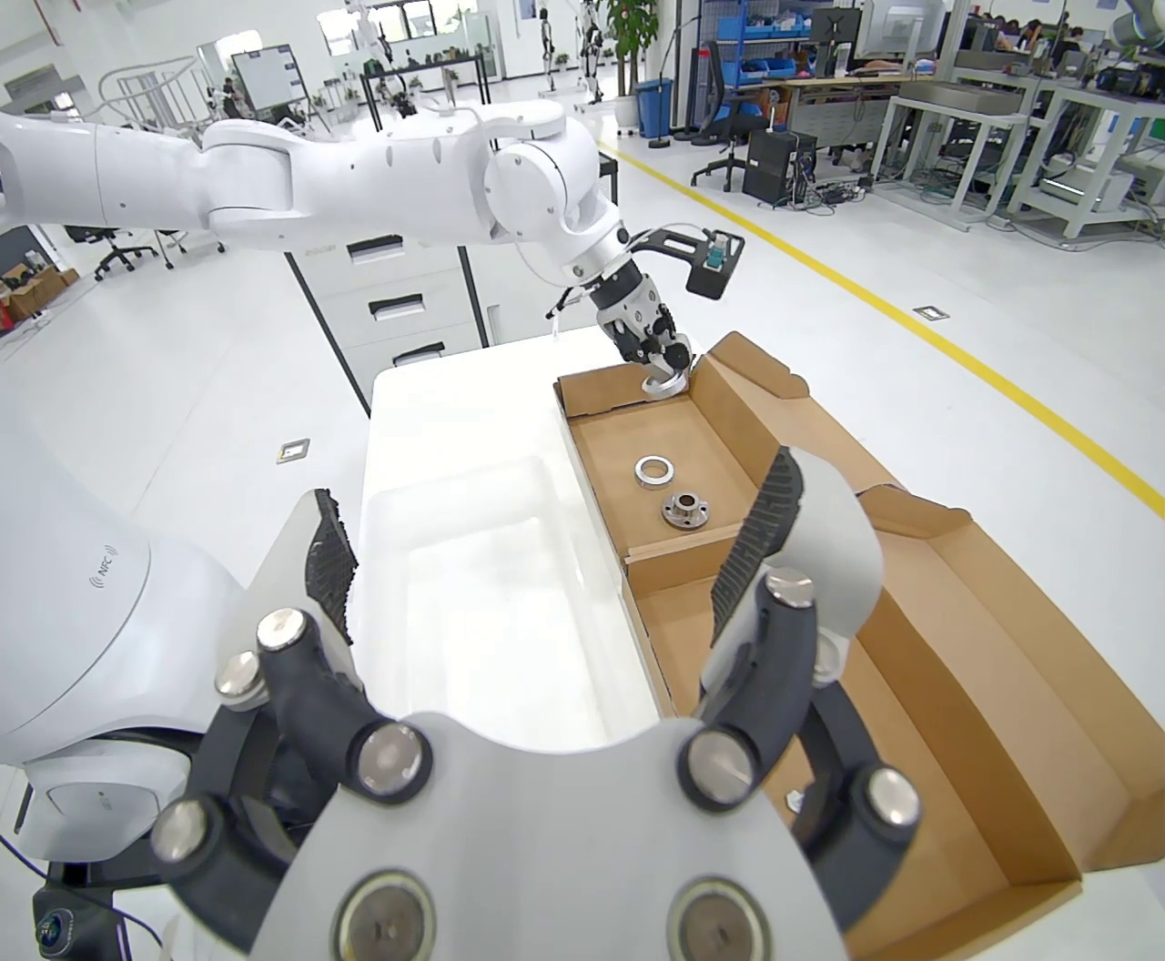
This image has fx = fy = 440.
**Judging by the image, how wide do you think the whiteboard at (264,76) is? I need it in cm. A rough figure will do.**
54 centimetres

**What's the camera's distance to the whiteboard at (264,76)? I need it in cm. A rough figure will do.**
409 centimetres

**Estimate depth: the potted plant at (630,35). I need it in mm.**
4444 millimetres

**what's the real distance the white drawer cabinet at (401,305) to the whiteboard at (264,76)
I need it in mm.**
5217 millimetres

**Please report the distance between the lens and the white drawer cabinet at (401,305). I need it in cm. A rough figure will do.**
107 centimetres

